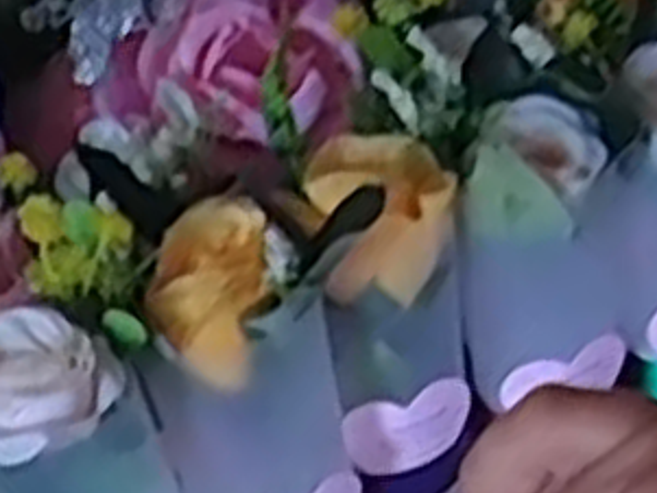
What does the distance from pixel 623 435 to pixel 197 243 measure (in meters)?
0.219

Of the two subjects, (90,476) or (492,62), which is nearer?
(90,476)

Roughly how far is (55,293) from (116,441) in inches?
1.73

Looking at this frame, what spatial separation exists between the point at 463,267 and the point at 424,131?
4.4 centimetres

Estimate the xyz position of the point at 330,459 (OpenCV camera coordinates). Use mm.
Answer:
(1, 66, 472)

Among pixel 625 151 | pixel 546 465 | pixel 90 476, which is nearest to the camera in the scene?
pixel 546 465

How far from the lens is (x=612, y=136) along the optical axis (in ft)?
1.531

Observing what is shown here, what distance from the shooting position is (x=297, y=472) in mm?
467

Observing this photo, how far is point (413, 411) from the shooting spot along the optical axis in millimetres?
494

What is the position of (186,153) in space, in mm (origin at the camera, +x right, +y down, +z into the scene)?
(-43, -28, 470)

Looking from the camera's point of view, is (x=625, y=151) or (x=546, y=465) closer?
(x=546, y=465)

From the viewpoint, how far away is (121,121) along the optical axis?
1.596 feet

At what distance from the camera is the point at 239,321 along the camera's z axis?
0.436 metres

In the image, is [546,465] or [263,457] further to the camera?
[263,457]

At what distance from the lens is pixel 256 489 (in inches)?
18.29

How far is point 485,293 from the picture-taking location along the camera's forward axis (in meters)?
0.486

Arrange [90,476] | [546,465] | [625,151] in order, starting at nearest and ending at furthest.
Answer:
1. [546,465]
2. [90,476]
3. [625,151]

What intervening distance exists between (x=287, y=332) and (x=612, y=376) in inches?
5.00

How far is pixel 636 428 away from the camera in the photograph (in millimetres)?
243

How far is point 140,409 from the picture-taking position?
44.4cm

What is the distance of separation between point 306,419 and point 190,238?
0.220ft

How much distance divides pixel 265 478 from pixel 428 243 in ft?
0.287

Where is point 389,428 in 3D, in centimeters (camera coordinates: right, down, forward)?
(2.0, 5.9, 49.4)
